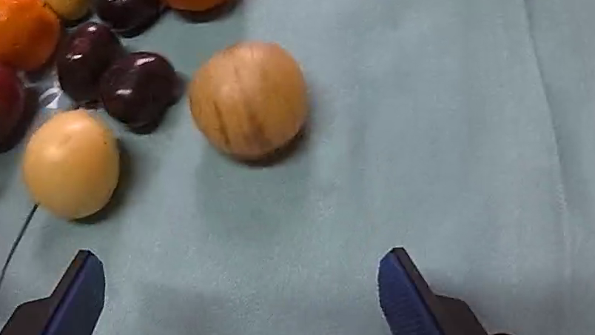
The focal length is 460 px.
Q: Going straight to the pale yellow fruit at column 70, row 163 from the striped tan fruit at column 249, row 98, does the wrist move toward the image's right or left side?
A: left
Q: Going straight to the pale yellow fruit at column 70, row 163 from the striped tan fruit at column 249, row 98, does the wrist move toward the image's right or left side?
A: left
